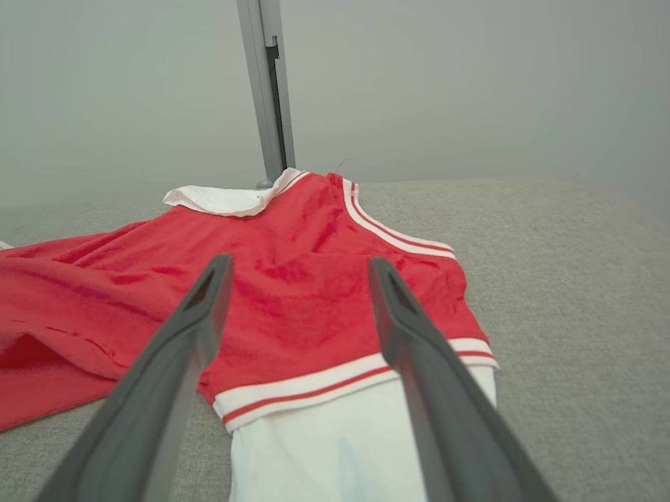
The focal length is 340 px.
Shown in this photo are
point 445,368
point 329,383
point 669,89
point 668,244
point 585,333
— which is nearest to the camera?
point 445,368

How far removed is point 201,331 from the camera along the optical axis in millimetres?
77

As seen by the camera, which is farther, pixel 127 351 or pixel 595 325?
pixel 595 325

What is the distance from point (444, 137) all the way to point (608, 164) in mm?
321

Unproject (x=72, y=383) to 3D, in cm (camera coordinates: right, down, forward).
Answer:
(-15.5, 7.9, 18.6)

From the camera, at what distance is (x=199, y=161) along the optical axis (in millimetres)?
686

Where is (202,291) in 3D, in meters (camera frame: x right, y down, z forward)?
(-0.036, 0.011, 0.089)

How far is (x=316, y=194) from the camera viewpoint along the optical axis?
1.103 ft

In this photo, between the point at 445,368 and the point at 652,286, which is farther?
the point at 652,286

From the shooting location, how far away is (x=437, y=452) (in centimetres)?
6.2

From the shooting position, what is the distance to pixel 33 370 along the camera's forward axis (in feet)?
0.628

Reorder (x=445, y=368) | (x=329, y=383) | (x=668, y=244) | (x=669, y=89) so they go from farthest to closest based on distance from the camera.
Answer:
1. (x=669, y=89)
2. (x=668, y=244)
3. (x=329, y=383)
4. (x=445, y=368)

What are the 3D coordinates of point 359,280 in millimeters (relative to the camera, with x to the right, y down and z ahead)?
(16, 20, 237)

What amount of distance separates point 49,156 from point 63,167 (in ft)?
0.118

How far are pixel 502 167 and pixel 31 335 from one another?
742 millimetres

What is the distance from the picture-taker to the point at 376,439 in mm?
167

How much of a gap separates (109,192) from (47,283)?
0.621 meters

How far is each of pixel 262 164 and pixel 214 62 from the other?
203 mm

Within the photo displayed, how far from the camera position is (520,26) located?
54.5cm

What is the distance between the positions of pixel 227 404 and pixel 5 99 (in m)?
0.846

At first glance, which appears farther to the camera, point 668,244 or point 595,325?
point 668,244

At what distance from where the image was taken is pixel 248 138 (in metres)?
0.660

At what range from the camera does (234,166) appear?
27.30 inches
